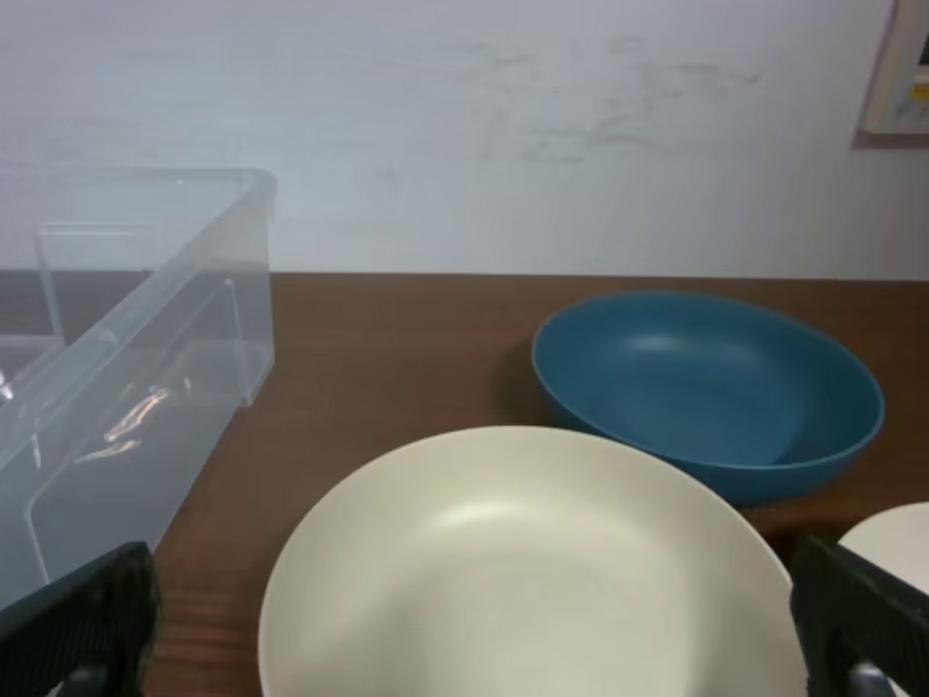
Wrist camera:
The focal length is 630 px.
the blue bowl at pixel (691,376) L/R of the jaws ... right
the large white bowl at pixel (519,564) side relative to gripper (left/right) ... right
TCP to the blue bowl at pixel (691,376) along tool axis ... 0.334 m
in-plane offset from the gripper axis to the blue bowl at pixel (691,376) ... 0.165 m right and 0.137 m down
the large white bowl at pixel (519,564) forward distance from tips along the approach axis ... 0.160 m
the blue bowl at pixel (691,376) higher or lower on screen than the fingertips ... higher
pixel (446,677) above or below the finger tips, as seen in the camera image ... below
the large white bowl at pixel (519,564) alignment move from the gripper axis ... 0.027 m right and 0.150 m down
